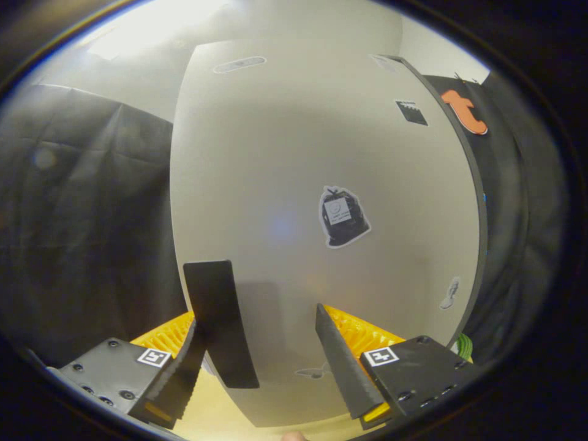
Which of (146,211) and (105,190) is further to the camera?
(146,211)

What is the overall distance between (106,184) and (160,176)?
28.1 cm

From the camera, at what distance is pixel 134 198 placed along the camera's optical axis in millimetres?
580

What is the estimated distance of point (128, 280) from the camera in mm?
498

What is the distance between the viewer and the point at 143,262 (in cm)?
59.0

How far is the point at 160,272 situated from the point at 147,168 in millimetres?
509

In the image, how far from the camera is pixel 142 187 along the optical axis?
24.75 inches

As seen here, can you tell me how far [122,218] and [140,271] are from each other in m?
0.23

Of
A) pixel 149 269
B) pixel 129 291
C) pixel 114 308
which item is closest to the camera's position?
pixel 114 308

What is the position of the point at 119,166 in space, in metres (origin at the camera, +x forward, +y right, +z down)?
(0.507, -0.636, -0.242)

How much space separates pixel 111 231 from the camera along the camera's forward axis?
47.0 cm

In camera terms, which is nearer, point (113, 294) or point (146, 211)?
point (113, 294)

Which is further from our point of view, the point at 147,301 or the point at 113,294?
the point at 147,301

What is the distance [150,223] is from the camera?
66.5 cm

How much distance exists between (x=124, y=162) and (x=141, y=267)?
477 millimetres

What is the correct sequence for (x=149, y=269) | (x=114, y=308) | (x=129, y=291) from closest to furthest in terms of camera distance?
(x=114, y=308), (x=129, y=291), (x=149, y=269)

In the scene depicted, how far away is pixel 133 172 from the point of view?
0.58m

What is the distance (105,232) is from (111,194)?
157mm

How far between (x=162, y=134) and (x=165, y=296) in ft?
2.82

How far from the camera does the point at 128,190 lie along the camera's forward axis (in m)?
0.55

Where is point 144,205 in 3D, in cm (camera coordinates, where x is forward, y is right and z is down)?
(63.8, -58.8, -7.7)

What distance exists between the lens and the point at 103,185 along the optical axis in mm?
447

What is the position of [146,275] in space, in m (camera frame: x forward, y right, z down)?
(0.597, -0.565, 0.241)
